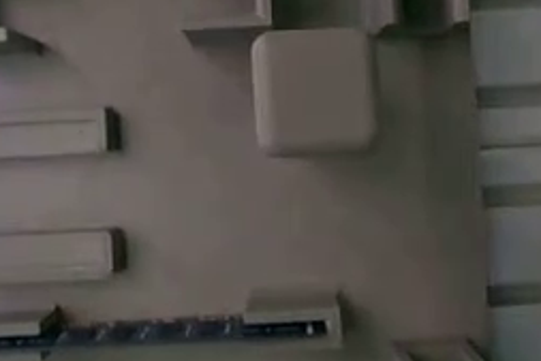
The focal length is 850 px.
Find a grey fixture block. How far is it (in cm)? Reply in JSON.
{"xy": [311, 75], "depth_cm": 19.6}
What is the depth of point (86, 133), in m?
0.325
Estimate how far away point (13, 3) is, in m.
0.337
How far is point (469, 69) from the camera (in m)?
0.335
